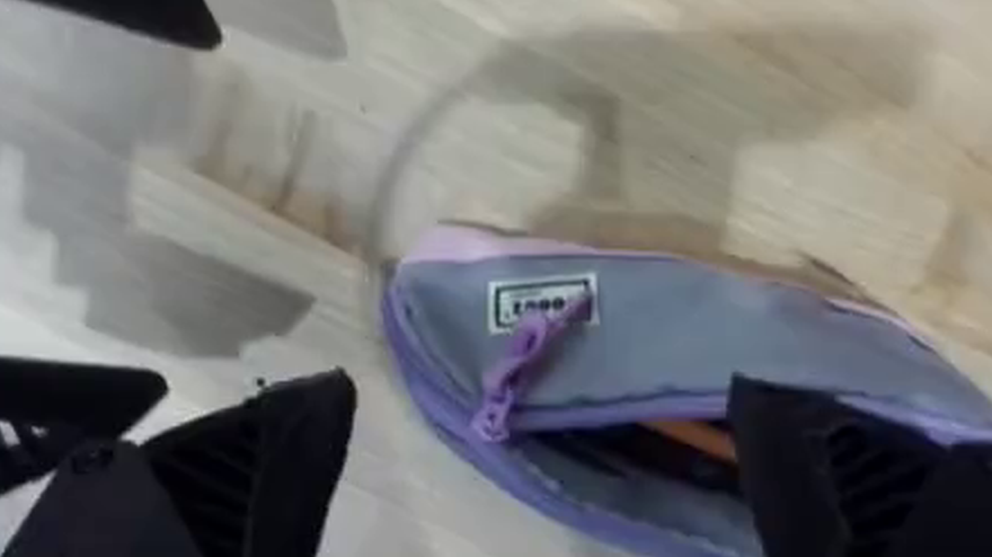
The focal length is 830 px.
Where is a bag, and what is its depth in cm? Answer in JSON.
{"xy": [569, 346], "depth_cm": 27.7}
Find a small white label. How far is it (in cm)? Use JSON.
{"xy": [524, 296], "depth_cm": 29.4}
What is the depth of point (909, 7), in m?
0.314
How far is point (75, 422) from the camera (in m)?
0.222
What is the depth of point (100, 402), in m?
0.226
